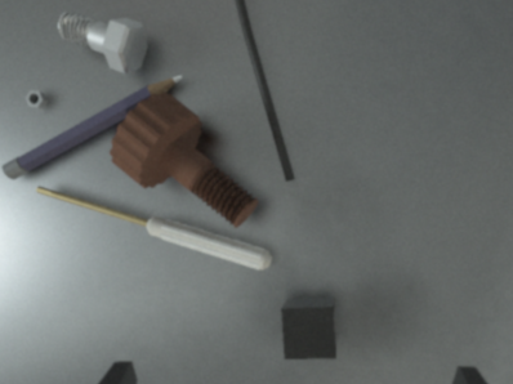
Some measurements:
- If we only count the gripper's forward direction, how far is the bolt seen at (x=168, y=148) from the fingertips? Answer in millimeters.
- 116 millimeters.
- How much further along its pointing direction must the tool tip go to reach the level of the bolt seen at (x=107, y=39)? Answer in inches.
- 6.1 inches.
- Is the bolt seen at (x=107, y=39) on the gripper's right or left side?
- Left.
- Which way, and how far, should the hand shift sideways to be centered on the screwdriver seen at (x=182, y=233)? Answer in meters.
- 0.064 meters to the left.
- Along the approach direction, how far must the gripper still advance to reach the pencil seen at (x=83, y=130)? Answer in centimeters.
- 14.9 centimeters.
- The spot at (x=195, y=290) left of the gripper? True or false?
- True.
